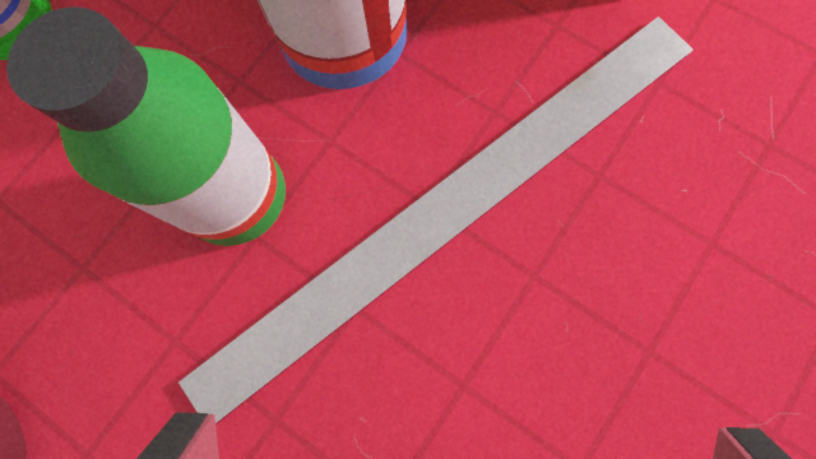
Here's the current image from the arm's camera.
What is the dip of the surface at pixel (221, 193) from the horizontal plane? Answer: approx. 90 deg
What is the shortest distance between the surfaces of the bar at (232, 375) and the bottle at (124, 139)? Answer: approx. 3.4 cm
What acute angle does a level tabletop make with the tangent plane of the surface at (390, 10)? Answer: approx. 90 deg
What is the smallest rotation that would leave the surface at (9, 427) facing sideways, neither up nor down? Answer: approx. 0 deg
